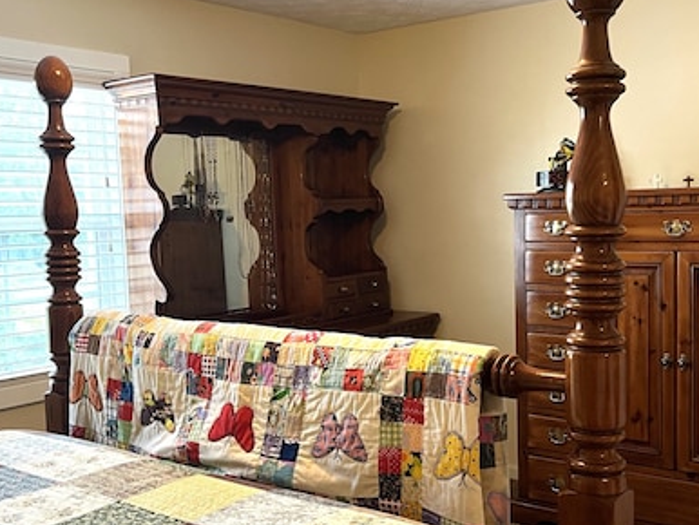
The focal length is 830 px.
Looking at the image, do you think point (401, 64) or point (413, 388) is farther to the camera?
point (401, 64)

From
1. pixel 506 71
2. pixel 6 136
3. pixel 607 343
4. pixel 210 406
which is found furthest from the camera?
pixel 506 71

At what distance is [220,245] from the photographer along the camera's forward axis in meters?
3.73

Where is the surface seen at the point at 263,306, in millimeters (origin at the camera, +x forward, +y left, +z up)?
(3919, 404, -210)

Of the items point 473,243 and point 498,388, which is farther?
point 473,243

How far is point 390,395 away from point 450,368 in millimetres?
133

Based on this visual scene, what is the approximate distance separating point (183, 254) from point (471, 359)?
2.29 m

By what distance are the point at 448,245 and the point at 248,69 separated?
4.42ft

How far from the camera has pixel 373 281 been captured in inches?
171

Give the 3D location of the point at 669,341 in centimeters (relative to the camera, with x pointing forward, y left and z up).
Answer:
(322, -125, -31)

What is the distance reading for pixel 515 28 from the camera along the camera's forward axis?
4030 mm

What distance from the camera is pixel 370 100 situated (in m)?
4.34

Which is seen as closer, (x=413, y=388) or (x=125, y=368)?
(x=413, y=388)

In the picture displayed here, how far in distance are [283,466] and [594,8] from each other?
105cm

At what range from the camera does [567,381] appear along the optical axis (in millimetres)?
1445

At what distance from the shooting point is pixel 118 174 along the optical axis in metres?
3.55

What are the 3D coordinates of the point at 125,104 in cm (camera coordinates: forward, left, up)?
(344, 91, 65)

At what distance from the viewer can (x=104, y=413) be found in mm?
2172

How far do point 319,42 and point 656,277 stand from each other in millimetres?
2171

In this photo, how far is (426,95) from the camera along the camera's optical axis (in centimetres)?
440

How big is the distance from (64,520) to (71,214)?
1.21 metres

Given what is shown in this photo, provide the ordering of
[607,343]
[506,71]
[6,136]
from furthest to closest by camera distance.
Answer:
[506,71], [6,136], [607,343]

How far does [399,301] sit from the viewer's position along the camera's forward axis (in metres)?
4.59
